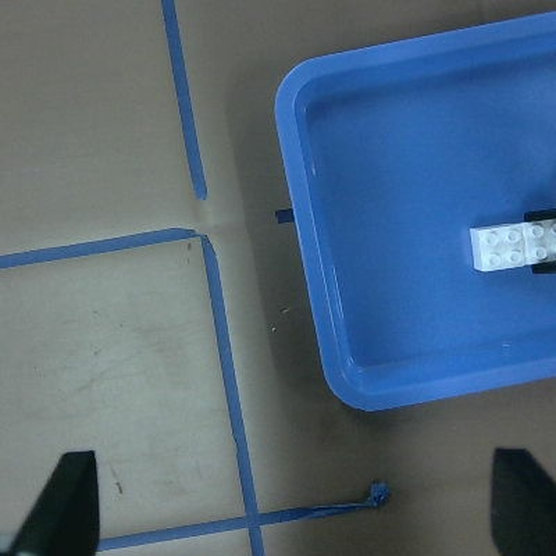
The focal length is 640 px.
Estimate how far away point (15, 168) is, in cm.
50.5
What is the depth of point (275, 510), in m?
0.525
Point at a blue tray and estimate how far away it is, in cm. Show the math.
Position in the image: (421, 139)
Endpoints: (476, 26), (543, 377)
Span in pixels = √((543 - 476)² + (377 - 26)²) = 357 px
Physical span ≈ 26.8 cm
Depth = focal length · physical span / span in pixels = 640 · 26.8 / 357 = 48.0 cm
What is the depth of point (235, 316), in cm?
51.4
